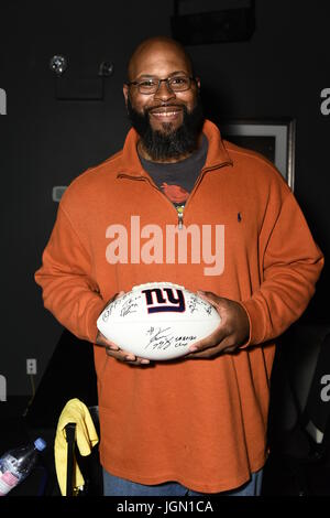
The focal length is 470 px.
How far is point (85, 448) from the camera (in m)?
1.345
